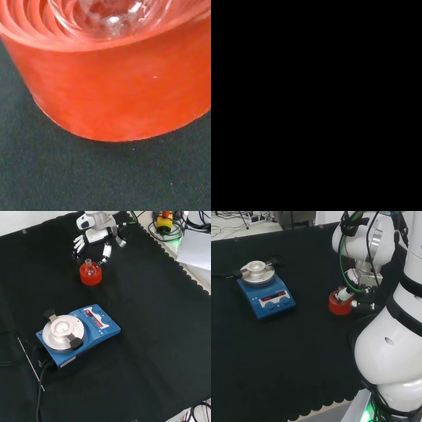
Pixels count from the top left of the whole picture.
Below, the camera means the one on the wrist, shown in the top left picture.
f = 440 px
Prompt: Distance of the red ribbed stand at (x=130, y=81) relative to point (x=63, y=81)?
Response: 0.022m.

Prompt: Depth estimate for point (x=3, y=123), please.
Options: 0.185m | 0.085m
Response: 0.185m

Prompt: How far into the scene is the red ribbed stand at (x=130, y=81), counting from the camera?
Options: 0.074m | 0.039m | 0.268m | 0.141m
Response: 0.141m

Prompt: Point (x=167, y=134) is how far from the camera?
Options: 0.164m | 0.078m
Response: 0.164m

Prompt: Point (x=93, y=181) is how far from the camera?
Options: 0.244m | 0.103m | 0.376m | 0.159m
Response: 0.159m

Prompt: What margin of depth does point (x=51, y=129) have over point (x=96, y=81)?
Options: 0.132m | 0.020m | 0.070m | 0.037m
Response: 0.037m

